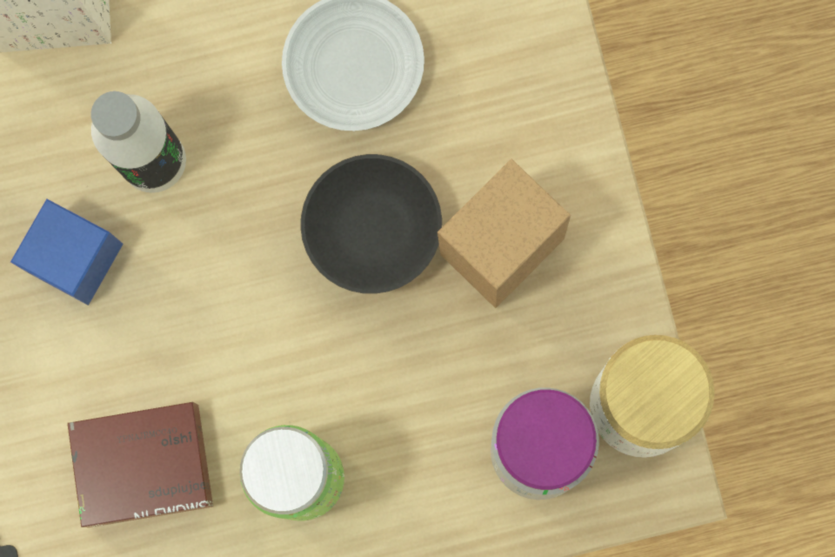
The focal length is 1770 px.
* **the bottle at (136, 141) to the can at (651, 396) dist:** 0.38 m
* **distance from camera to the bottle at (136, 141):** 1.17 m
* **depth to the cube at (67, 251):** 1.23 m
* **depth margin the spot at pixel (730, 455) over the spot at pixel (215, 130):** 0.73 m
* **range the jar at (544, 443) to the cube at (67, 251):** 0.36 m
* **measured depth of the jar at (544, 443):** 1.10 m
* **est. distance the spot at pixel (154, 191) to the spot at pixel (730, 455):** 0.96 m
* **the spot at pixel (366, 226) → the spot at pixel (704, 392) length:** 0.28 m
